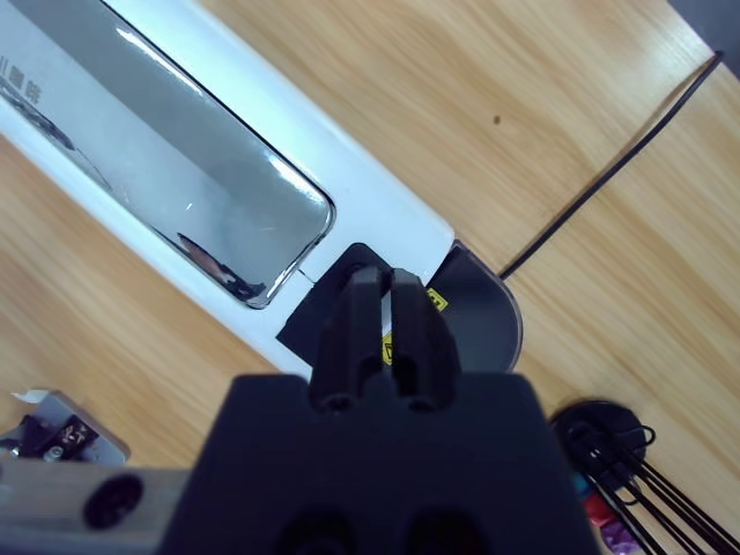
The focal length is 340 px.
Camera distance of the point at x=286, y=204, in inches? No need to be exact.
5 in
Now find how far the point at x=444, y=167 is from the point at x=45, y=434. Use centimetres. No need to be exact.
49 cm
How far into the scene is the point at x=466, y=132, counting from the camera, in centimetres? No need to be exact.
32 cm
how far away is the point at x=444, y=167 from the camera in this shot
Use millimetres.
325 mm
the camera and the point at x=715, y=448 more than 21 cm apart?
yes
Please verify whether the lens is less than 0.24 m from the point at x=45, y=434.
no
